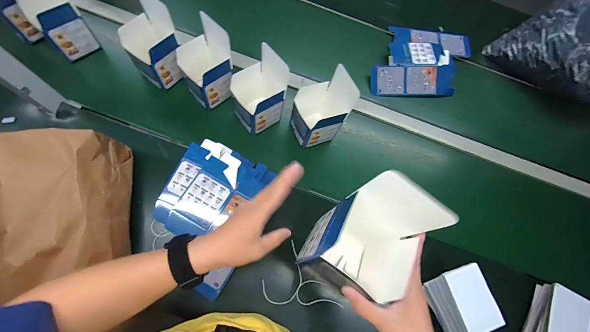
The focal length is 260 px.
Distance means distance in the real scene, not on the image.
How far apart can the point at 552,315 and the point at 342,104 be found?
0.568 metres

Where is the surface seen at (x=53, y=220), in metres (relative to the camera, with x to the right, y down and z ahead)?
(-0.365, 0.083, 0.399)

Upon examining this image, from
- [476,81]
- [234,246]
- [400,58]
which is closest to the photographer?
[234,246]

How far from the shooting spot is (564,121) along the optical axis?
0.790 m

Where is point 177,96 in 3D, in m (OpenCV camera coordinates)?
(-0.284, -0.166, 0.635)

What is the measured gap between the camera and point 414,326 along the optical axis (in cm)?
27.9

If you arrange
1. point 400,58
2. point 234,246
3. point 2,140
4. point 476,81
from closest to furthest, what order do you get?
1. point 234,246
2. point 2,140
3. point 400,58
4. point 476,81

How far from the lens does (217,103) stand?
63.0 centimetres

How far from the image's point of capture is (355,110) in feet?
2.208

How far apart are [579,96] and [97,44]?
1195 millimetres

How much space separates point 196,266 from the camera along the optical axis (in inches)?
11.67

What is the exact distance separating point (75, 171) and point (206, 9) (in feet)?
2.094

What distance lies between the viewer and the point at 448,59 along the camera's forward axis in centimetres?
71.9

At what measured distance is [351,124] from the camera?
2.164 feet

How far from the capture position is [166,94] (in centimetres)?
63.6

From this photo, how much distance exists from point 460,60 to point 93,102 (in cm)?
107.0

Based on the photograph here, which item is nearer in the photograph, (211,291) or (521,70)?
(211,291)

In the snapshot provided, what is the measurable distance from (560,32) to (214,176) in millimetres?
902

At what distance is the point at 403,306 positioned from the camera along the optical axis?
284 millimetres

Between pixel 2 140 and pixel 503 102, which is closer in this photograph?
pixel 2 140

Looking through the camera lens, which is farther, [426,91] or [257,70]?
[426,91]

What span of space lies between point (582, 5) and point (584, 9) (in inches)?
0.53

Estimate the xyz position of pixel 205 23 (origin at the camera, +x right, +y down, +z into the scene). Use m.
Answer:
(-0.179, -0.284, 0.527)
